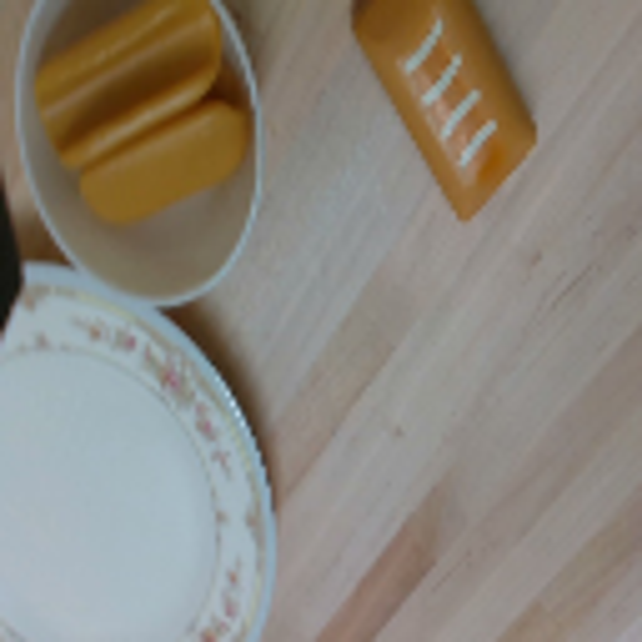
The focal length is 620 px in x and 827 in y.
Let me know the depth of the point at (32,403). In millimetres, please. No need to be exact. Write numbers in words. Three hundred ninety millimetres
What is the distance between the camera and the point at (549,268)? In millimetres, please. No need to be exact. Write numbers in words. Three hundred fifty-two millimetres
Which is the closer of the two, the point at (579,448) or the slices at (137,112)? The slices at (137,112)
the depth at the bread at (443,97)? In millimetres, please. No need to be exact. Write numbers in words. Two hundred ninety-six millimetres
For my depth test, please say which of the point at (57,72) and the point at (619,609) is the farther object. The point at (619,609)
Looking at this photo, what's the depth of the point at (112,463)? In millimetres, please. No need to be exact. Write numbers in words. Four hundred four millimetres
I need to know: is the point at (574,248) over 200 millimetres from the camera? Yes
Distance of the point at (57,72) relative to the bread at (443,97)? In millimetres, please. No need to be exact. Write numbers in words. One hundred eighty-three millimetres
